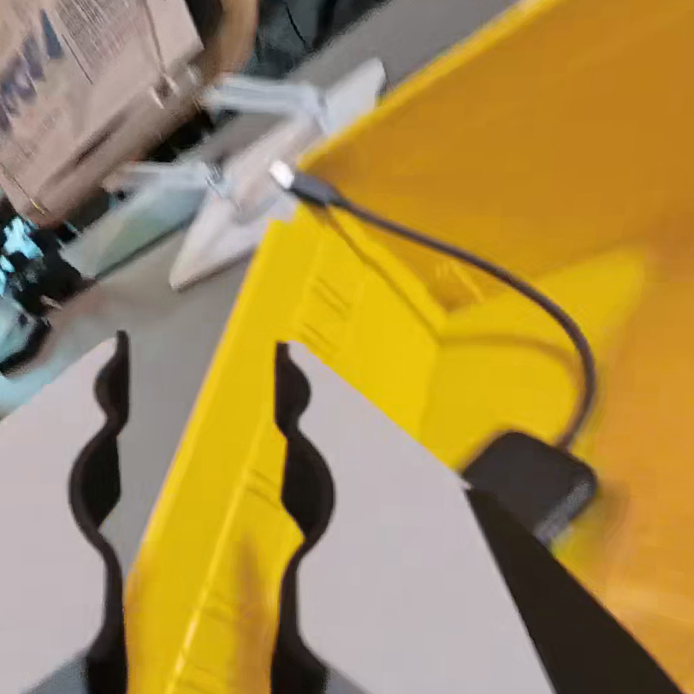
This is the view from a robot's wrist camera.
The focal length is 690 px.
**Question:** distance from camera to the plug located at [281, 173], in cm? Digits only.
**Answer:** 30.5

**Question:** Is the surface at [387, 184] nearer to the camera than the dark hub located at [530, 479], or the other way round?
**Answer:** dark hub located at [530, 479]

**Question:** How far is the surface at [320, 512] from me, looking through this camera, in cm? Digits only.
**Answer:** 9.3

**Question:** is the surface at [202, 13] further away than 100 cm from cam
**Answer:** No

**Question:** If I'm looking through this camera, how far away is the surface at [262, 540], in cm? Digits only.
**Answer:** 24.2

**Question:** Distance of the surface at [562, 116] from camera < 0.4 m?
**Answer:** Yes

